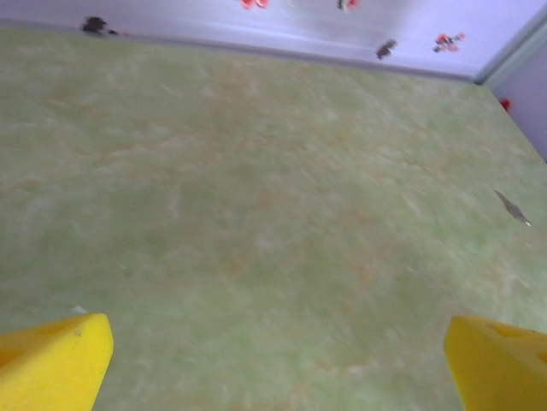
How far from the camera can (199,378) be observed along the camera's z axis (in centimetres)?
26.8

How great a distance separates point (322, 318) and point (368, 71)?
0.466m

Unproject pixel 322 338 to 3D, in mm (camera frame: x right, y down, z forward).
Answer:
(47, 127, 319)

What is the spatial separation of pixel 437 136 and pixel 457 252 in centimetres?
22.2

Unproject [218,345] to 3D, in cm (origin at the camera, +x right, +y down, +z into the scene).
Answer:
(-4.7, 11.9, 28.5)

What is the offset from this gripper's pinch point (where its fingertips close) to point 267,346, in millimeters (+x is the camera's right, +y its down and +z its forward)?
(-6, 96, 203)

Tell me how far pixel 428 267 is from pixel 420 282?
28mm

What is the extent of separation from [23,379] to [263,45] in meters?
0.562

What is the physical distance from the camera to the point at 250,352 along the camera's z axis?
0.955 ft

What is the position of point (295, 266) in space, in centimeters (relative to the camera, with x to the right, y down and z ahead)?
(2.3, 6.4, 34.9)

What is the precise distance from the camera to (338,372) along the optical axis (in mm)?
307

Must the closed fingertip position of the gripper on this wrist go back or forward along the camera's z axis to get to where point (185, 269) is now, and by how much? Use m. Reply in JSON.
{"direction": "forward", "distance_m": 0.215}

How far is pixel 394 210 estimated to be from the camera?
1.447ft

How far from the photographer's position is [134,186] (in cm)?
33.6

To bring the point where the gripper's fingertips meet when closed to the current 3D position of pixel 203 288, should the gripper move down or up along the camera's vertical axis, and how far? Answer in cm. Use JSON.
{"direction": "down", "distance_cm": 4.7}

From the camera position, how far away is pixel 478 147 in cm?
59.5

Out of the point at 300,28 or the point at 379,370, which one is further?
the point at 300,28

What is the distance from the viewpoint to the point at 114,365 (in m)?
0.254

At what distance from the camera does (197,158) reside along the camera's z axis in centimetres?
37.9

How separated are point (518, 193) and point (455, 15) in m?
0.337

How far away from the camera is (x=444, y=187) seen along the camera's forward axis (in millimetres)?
502

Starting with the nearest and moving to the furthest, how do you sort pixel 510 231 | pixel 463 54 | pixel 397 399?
pixel 397 399, pixel 510 231, pixel 463 54

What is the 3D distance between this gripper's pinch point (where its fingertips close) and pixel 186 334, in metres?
0.216

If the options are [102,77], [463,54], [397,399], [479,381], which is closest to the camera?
[479,381]

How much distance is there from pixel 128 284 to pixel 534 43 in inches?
34.34

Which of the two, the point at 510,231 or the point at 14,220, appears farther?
the point at 510,231

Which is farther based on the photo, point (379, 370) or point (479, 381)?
point (379, 370)
